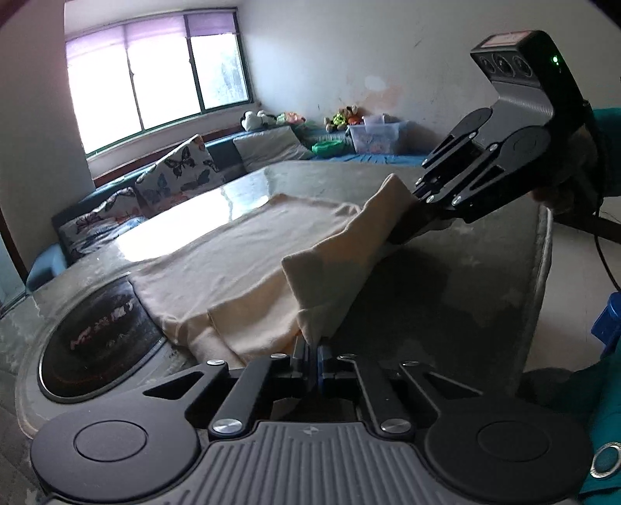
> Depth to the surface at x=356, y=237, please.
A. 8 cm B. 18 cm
B.
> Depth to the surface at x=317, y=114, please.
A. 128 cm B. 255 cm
B.
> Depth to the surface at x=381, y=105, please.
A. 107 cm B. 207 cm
B.
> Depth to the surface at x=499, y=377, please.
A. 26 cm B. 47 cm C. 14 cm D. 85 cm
C.
